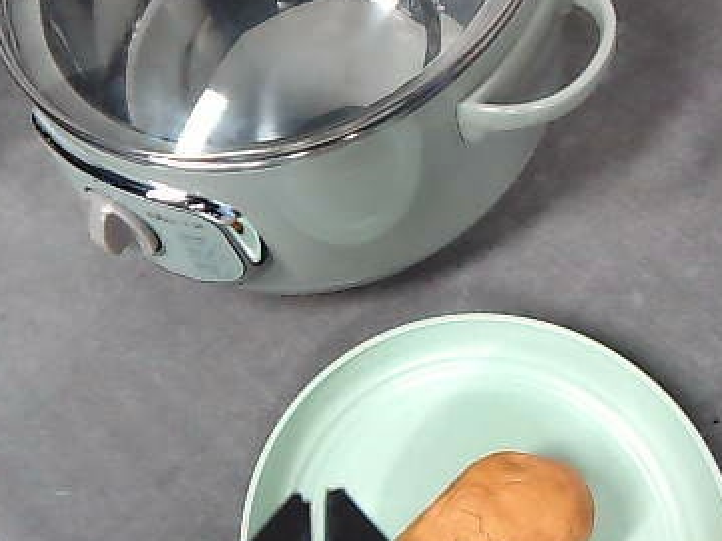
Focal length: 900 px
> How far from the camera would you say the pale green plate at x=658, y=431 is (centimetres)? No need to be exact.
38 cm
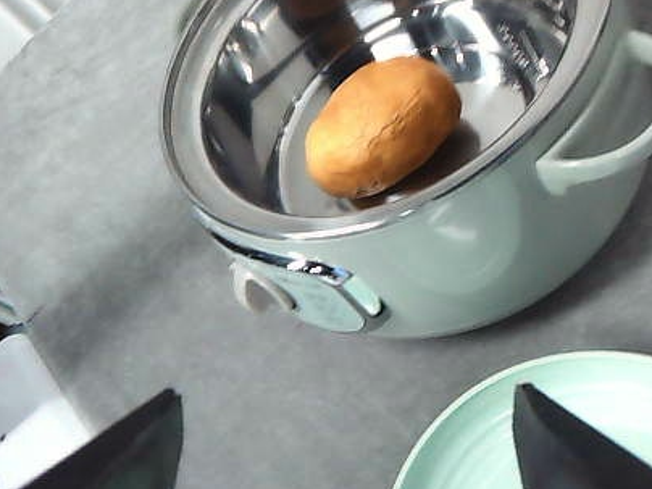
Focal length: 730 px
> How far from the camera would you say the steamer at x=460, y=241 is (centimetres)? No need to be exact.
31 cm
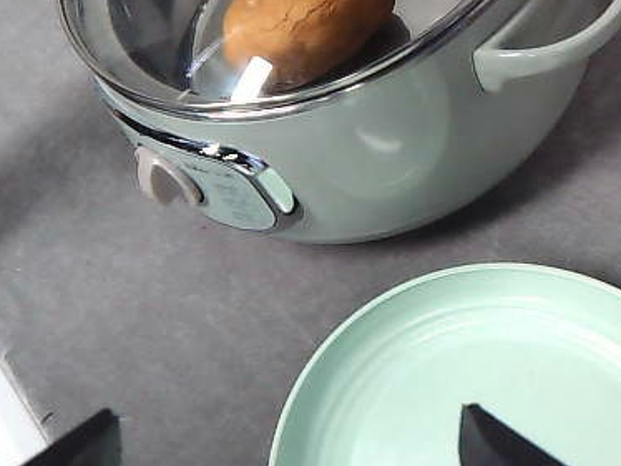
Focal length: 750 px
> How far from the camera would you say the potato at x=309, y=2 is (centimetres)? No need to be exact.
36 cm
